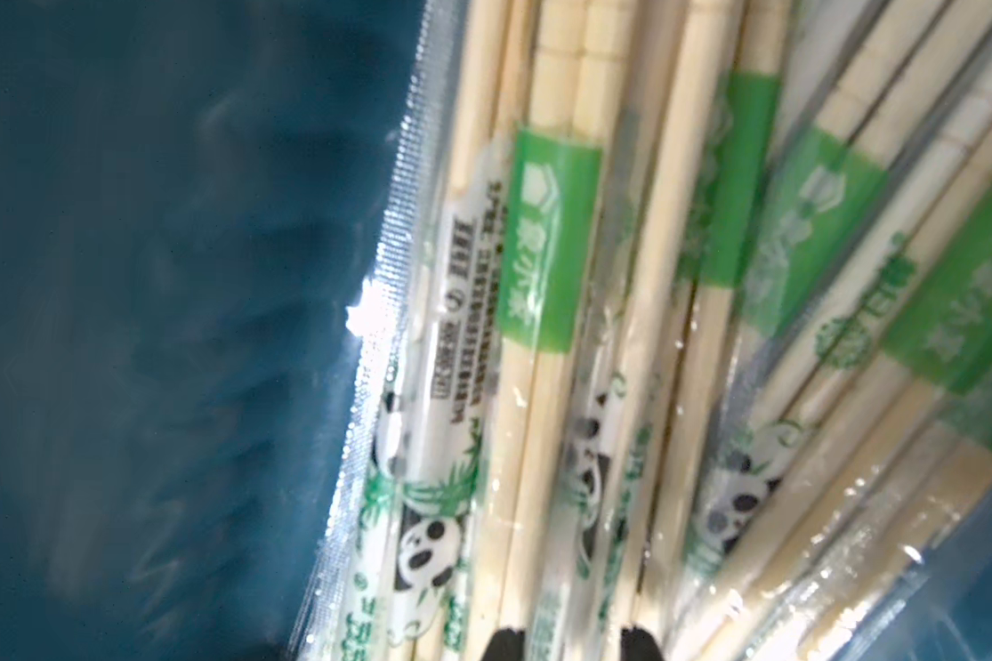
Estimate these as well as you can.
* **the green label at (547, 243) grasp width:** 1.1 centimetres
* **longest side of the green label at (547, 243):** 2.6 centimetres
